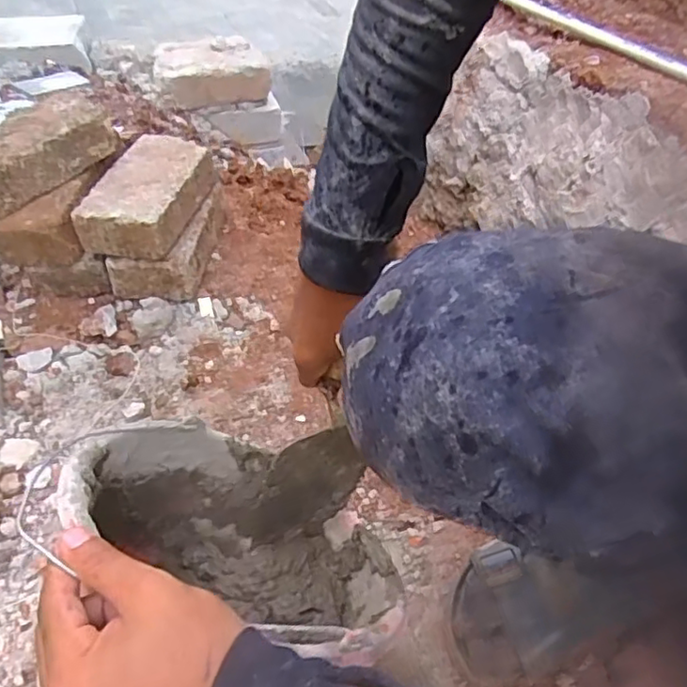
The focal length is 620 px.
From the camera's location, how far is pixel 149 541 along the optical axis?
511mm

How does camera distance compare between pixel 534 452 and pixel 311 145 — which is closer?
pixel 534 452

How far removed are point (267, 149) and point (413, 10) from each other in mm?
1502

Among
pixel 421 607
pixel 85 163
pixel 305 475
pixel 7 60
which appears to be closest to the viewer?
pixel 305 475

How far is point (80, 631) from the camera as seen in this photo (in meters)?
0.277

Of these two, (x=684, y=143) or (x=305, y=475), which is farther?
(x=684, y=143)

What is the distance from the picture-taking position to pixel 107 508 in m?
0.455

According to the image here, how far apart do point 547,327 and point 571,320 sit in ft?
0.038

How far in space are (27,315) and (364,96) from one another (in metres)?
0.613

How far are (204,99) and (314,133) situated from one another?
0.982m

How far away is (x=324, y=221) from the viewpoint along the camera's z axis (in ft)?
1.254

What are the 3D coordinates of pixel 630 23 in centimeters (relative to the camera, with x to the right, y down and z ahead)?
(69.7, -77.7, 147.6)

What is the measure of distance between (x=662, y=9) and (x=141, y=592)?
5.702 ft

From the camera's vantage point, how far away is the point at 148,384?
0.715m

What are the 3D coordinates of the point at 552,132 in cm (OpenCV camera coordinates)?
(48.5, -49.1, 141.8)

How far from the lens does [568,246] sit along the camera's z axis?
0.249 metres

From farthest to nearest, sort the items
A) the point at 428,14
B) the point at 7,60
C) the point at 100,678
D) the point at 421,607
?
the point at 7,60
the point at 421,607
the point at 428,14
the point at 100,678

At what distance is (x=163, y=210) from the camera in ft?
2.345

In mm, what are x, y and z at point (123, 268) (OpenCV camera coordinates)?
(-265, -91, 751)

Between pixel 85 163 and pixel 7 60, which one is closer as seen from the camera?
pixel 85 163

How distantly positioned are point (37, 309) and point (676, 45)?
56.91 inches

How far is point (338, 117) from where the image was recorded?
14.31 inches

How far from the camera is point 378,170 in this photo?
364 millimetres
